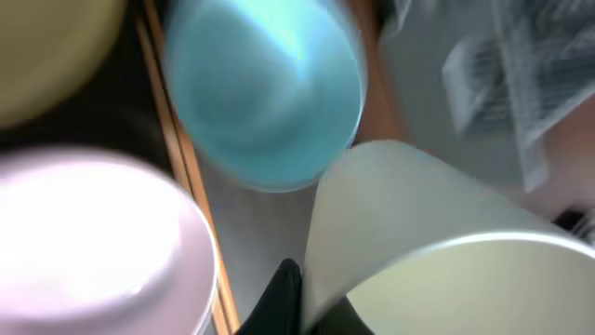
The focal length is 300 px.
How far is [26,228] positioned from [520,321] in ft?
0.715

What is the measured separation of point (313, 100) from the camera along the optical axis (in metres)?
0.225

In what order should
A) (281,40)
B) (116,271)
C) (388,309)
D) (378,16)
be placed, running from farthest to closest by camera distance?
(378,16) > (281,40) > (116,271) > (388,309)

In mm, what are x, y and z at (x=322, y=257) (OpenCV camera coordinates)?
(6, 22, 76)

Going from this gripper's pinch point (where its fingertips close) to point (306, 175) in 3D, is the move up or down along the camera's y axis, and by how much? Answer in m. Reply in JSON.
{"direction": "up", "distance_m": 0.029}

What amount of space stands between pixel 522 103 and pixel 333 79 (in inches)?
5.39

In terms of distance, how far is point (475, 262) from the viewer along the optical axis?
10.1cm

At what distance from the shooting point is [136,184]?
0.170m

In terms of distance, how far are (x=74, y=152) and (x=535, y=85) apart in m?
0.314

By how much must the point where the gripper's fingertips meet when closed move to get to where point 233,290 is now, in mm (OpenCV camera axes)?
(-46, 53, 119)

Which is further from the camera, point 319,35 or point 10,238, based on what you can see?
point 319,35

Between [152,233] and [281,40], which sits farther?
[281,40]

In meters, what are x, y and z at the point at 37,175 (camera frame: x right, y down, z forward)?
(-0.134, 0.004, 0.152)

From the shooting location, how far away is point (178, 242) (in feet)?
0.626

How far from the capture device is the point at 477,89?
21.8 cm

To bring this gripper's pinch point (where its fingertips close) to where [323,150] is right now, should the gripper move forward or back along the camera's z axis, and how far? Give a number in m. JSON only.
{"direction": "forward", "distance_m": 0.106}

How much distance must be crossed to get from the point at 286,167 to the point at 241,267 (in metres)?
0.081

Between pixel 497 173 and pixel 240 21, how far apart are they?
21.6 centimetres

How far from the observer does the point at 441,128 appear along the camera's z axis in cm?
25.2

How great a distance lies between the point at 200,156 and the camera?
0.199 m

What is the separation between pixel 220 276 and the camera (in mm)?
210

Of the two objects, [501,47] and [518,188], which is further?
[518,188]

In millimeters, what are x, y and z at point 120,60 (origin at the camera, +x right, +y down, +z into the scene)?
(-104, -63, 173)

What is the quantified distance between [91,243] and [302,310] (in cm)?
15.9

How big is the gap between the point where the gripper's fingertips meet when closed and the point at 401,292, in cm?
4.7

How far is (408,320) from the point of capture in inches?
4.39

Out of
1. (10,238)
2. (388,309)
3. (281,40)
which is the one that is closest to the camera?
(388,309)
